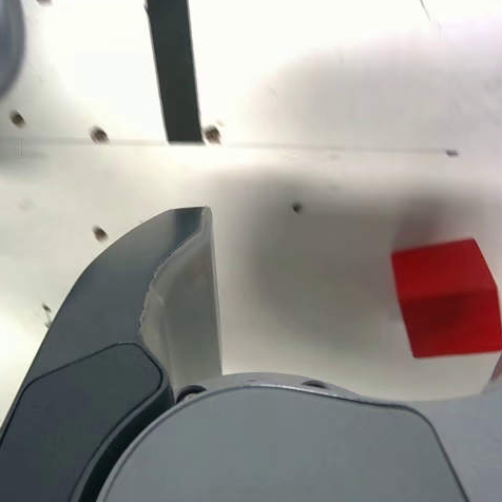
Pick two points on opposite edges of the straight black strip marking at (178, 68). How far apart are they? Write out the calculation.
Actual size ~ 1.9 cm
Edge pixels: (157, 73), (194, 66)
Apparent size = sqrt((194 - 157)**2 + (73 - 66)**2) = 38 px
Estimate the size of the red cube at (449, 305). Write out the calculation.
Actual size ~ 5.4 cm
Edge pixels: (439, 244), (457, 354)
Apparent size = sqrt((457 - 439)**2 + (354 - 244)**2) = 111 px
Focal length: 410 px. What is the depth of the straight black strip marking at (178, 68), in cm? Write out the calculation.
Distance from the camera = focal length * actual size / apparent size = 410 * 1.9 / 38 = 20.5 cm
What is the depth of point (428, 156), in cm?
18.7
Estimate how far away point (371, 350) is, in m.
0.262
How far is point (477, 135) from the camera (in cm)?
17.7
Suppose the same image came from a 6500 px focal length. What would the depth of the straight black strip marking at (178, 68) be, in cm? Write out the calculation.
Distance from the camera = focal length * actual size / apparent size = 6500 * 1.9 / 38 = 325.0 cm
